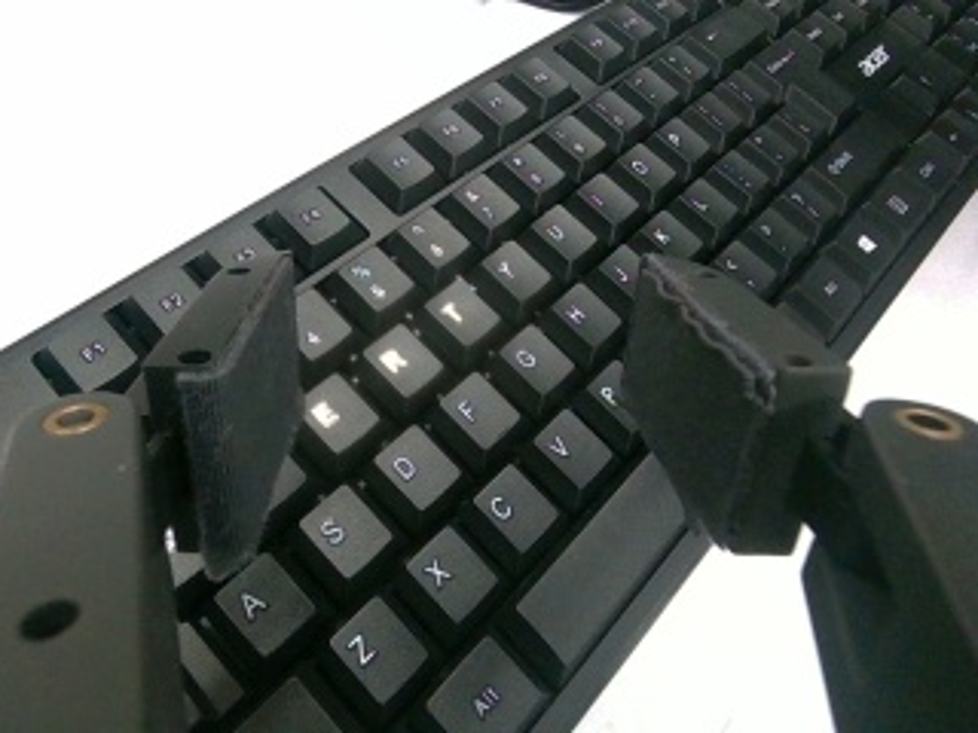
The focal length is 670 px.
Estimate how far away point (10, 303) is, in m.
0.154
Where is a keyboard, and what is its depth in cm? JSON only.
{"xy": [692, 129], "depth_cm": 19.3}
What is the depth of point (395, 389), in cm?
13.9
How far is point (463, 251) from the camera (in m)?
0.157
